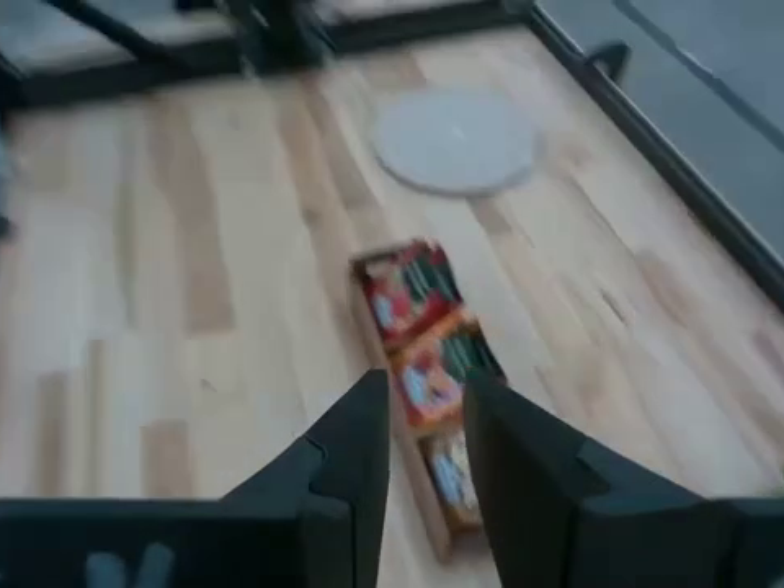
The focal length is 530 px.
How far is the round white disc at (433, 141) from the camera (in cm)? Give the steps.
Real size: about 19.1 cm
Edges: (372, 138), (536, 146)
Apparent size = sqrt((536 - 372)^2 + (146 - 138)^2) = 164 px
Distance = focal length * real size / apparent size = 530 * 19.1 / 164 = 61.7 cm
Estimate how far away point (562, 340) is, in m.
0.478
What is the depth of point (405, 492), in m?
0.401
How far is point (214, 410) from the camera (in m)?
0.440
